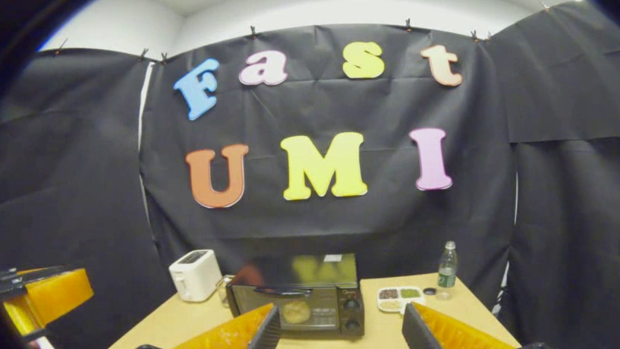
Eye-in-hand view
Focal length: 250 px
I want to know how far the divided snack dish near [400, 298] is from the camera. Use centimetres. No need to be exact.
The depth is 64 centimetres.
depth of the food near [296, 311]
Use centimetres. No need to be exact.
About 51 centimetres from the camera.
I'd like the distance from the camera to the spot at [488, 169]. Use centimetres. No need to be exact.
About 94 centimetres.
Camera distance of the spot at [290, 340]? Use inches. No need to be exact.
Looks like 20 inches.
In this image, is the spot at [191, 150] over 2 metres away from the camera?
No
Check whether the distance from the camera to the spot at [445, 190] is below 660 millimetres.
No
